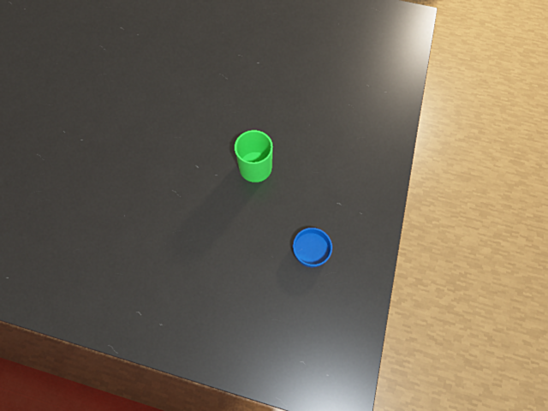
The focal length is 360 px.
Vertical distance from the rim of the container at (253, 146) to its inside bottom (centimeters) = 8
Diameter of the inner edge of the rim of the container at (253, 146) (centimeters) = 7
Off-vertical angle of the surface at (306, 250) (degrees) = 90
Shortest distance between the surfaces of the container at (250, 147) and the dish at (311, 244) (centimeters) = 15
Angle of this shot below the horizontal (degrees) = 70
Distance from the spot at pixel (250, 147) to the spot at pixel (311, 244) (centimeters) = 25
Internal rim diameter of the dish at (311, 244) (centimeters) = 7
